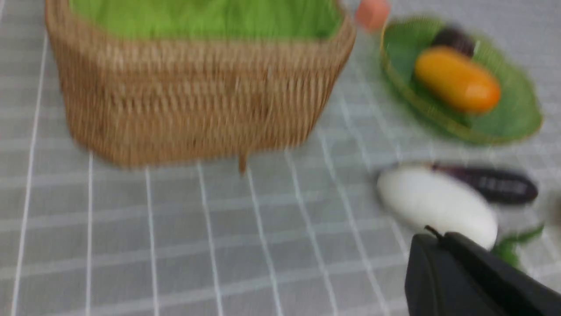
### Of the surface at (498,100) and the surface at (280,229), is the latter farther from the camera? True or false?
False

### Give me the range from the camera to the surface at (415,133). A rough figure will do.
22 inches

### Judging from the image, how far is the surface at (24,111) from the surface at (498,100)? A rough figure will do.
22 inches

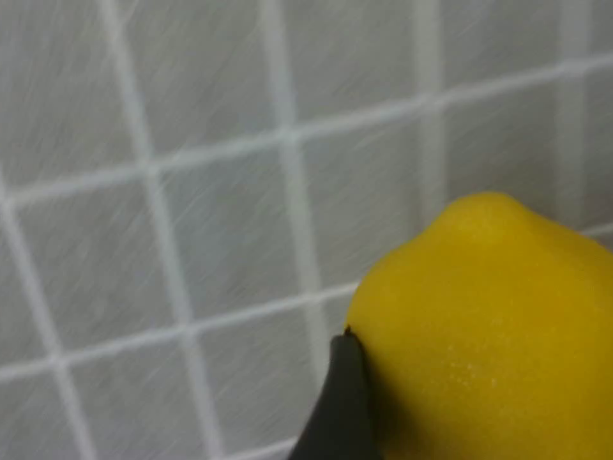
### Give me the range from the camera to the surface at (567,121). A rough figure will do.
7 inches

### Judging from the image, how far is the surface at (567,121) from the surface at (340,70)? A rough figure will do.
3 inches

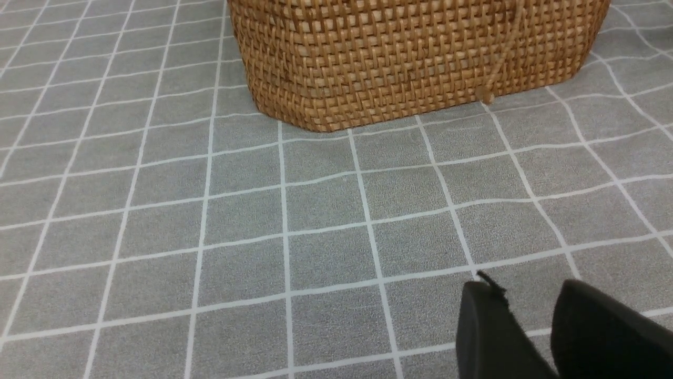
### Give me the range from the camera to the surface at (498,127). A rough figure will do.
12 inches

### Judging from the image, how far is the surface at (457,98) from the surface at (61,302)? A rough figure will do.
11 inches

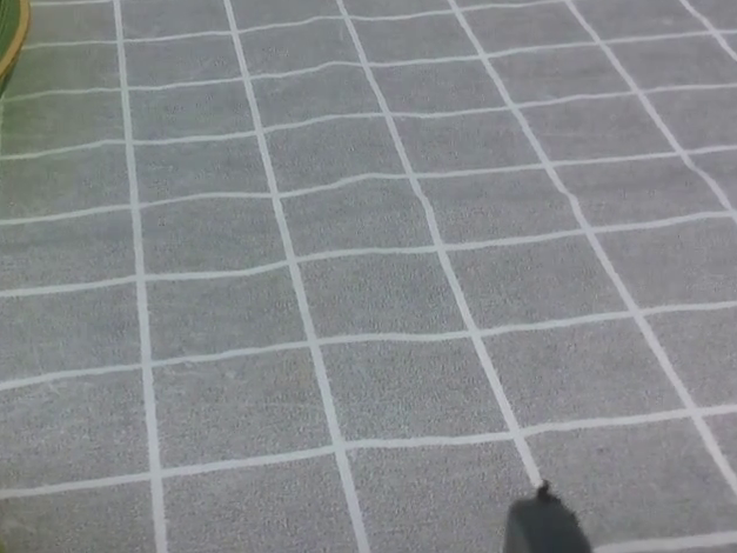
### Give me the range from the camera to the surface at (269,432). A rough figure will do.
11 inches

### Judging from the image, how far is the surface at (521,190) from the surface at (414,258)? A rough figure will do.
2 inches

